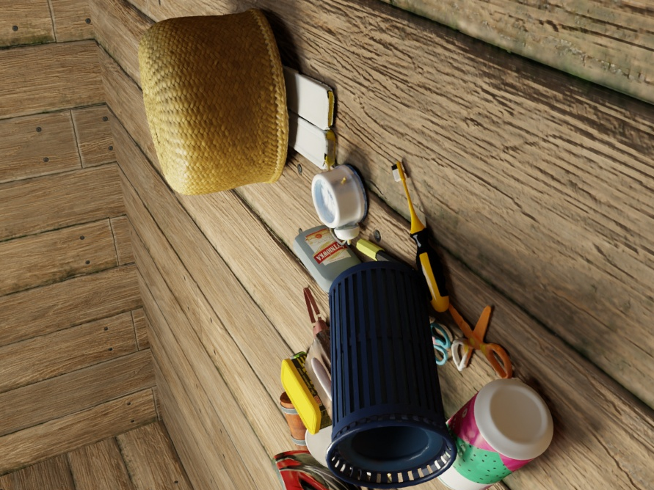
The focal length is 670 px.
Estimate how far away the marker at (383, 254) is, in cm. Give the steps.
Edge pixels: (361, 238), (407, 266)
Real span across the line of sight: about 7.6 cm
Span in the image = sqrt((407 - 361)^2 + (266 - 238)^2) = 54 px
Depth = focal length * real span / span in the image = 670 * 7.6 / 54 = 94.3 cm
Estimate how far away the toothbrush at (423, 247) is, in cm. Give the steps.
Edge pixels: (394, 164), (445, 311)
Real span across the line of sight: about 19.3 cm
Span in the image = sqrt((445 - 394)^2 + (311 - 164)^2) = 156 px
Depth = focal length * real span / span in the image = 670 * 19.3 / 156 = 82.9 cm
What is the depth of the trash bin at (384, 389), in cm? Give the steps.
Edge pixels: (391, 261), (391, 488)
Real span across the line of sight: about 27.0 cm
Span in the image = 488 - 261 = 227 px
Depth = focal length * real span / span in the image = 670 * 27.0 / 227 = 79.7 cm
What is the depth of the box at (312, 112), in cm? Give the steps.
Edge pixels: (283, 67), (330, 168)
Real span across the line of sight: about 17.6 cm
Span in the image = sqrt((330 - 283)^2 + (168 - 67)^2) = 111 px
Depth = focal length * real span / span in the image = 670 * 17.6 / 111 = 106.2 cm
